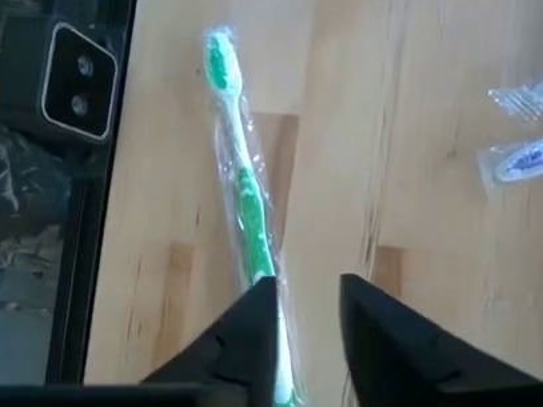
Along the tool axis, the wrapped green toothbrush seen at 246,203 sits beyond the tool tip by 0.09 m.
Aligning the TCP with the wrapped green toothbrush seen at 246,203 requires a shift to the left.
